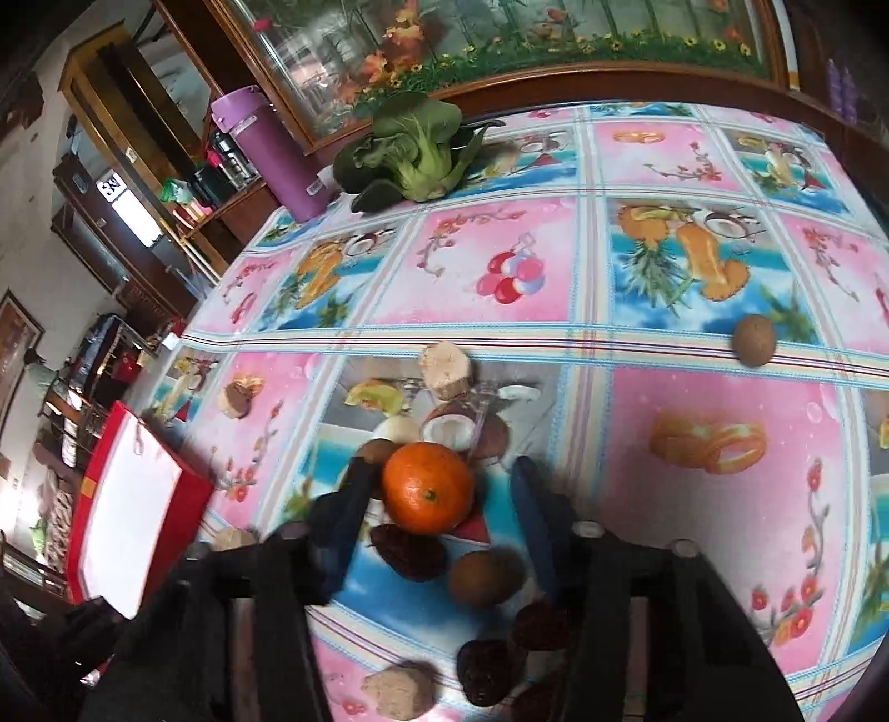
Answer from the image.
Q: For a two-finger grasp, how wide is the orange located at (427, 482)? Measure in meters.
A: My estimate is 0.030 meters.
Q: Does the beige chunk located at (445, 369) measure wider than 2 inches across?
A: No
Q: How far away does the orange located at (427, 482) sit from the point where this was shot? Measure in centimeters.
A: Roughly 10.4 centimeters from the viewpoint.
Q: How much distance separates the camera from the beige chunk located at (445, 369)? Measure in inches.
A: I'd estimate 5.9 inches.
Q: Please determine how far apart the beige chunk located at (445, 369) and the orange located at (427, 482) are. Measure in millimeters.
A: That's roughly 58 millimeters.
